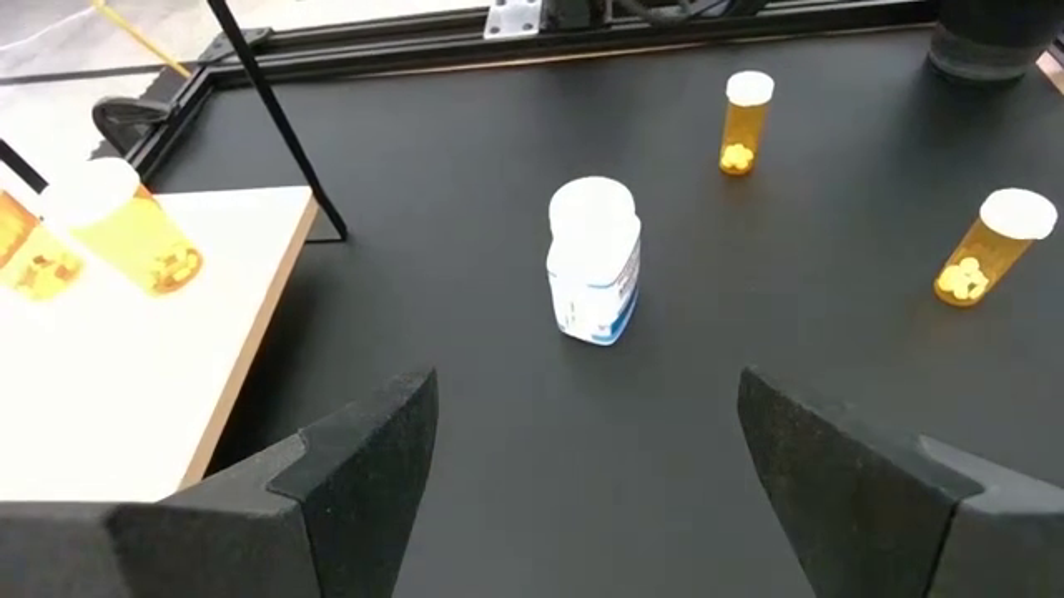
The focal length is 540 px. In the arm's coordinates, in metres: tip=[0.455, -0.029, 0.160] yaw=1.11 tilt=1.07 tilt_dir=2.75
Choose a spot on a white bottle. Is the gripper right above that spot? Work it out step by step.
White bottle: pixel (594, 258)
Going straight down, the gripper lands at: (604, 592)
Offset right in the picture ≈ 0.007 m
Offset up in the picture ≈ 0.126 m
Picture right, in the arm's axes = (cos(yaw), sin(yaw)) = (cos(1.11), sin(1.11)) = (0.445, 0.896)
Picture up, in the arm's axes = (-sin(yaw), cos(yaw)) = (-0.896, 0.445)
Move = offset right × picture right + offset up × picture up = 0.007 × (0.445, 0.896) + 0.126 × (-0.896, 0.445) = (-0.110, 0.062) m
Goal = tip + move = (0.455, -0.029) + (-0.110, 0.062) = (0.345, 0.033) m
Length of the move = √((-0.110)² + 0.062²) = 0.126 m
Lined up (within 0.02 m)? 0.126 ≥ 0.02, so no
